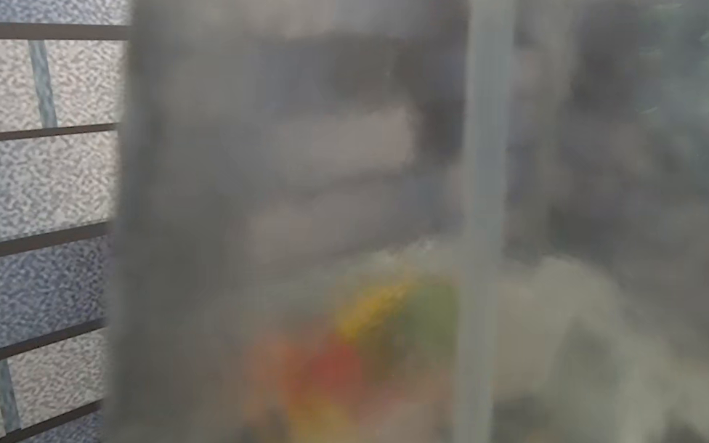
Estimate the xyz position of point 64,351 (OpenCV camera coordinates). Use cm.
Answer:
(-27.5, 11.5, 57.4)

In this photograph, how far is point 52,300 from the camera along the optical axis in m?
0.553

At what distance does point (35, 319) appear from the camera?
1.810 feet

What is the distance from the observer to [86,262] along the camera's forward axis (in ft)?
1.831

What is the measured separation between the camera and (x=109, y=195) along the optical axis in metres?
0.549

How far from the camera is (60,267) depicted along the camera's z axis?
21.56 inches

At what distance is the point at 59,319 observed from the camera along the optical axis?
56.3 cm

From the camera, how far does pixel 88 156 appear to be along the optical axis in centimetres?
52.9

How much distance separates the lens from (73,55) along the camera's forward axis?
1.629 ft

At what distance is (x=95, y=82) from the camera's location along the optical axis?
1.676 feet
